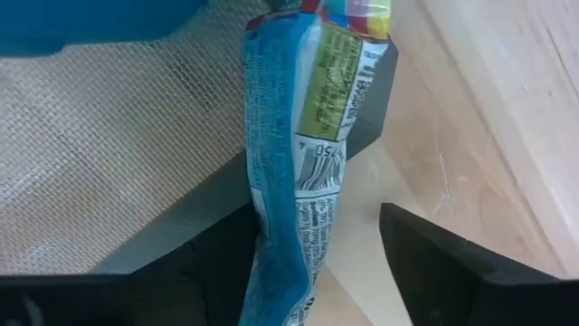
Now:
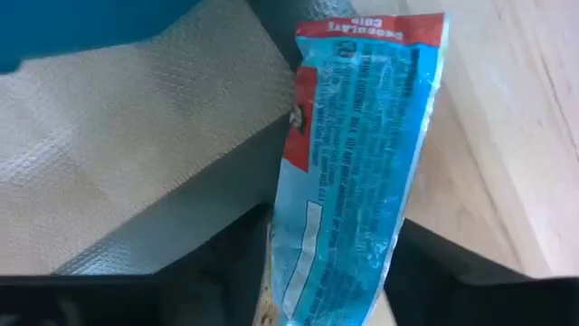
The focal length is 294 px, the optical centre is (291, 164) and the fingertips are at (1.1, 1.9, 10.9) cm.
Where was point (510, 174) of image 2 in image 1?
[528, 148]
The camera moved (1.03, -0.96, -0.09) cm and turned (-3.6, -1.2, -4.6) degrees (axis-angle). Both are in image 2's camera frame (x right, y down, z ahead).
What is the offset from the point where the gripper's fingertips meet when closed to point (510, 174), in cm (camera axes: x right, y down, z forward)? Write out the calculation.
Match in image 1: (528, 148)
Lens distortion: small
Corrected for the turn = (528, 148) rotated by (3.6, 1.2, 4.6) degrees = (540, 149)
Disparity in x = 540 − 510 = 30 px
Pixels from centre = 540 − 291 = 249 px
Depth = (focal length × move right − pixels from centre × move ahead) ÷ disparity = (294 × 1.03 − 249 × (-0.09)) ÷ 30 = (302.82 − (-22.41)) ÷ 30 = 325.23 ÷ 30 = 10.8 cm
Right of the camera ≈ 8.2 cm
Down from the camera ≈ 0.4 cm
From the fingertips = (right, down, depth) − fingertips = (8.2, 0.4, 10.8) − (1.1, 1.9, 10.9) = (7.1, -1.5, -0.1) cm
Between the fingers? no
